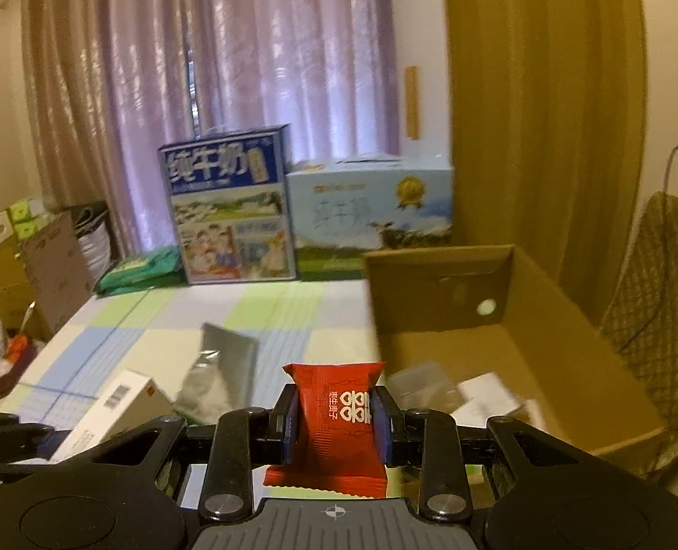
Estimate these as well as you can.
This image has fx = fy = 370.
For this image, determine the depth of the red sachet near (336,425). about 12.5 cm
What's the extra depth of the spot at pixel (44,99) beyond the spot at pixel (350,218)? about 73.4 cm
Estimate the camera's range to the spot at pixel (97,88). about 133.0 cm
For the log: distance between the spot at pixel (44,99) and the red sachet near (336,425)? about 219.8 cm
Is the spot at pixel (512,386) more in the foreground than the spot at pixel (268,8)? yes
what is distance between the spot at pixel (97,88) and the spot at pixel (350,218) about 152.8 cm
